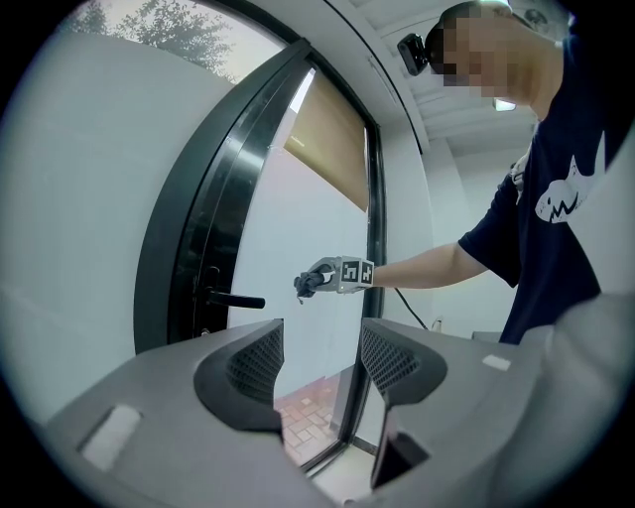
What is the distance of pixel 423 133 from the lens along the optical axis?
3.149 ft

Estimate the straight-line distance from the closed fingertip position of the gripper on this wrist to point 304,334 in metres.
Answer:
0.424

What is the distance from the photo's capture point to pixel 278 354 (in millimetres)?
84

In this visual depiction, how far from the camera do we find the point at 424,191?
0.762m

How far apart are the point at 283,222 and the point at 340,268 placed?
0.213 m

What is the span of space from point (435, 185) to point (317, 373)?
1.543 m

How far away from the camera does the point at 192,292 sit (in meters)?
0.227

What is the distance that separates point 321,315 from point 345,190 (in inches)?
21.37

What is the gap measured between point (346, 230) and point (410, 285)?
1.164ft

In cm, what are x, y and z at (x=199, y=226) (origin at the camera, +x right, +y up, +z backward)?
(-22.5, 4.9, -23.7)

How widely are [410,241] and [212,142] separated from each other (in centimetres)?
91.1

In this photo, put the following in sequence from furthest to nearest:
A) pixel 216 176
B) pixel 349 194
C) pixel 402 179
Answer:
pixel 402 179 > pixel 349 194 > pixel 216 176

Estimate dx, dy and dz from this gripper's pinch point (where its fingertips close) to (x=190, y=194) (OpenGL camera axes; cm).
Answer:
(-24.4, 15.9, -10.4)

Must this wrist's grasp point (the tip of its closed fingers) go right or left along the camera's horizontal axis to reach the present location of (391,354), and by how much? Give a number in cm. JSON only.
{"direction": "right", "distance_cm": 2.9}

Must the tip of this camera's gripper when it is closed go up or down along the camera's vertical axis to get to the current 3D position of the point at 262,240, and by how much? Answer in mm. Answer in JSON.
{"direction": "up", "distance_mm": 85}

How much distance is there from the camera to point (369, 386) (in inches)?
24.43

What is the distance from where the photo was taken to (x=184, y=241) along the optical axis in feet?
0.701

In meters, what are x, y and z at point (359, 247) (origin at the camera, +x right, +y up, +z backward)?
(0.198, 0.024, -0.715)

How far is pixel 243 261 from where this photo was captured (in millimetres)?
346

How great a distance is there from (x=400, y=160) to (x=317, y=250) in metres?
0.915

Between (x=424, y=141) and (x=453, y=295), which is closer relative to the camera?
(x=453, y=295)

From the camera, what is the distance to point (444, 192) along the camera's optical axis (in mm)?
976

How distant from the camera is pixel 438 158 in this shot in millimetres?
1033

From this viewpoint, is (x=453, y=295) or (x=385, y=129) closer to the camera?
(x=453, y=295)

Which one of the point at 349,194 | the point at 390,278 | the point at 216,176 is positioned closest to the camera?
the point at 216,176

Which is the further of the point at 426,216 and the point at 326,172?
the point at 426,216

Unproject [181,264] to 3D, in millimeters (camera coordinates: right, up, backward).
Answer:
(-245, -21, -210)
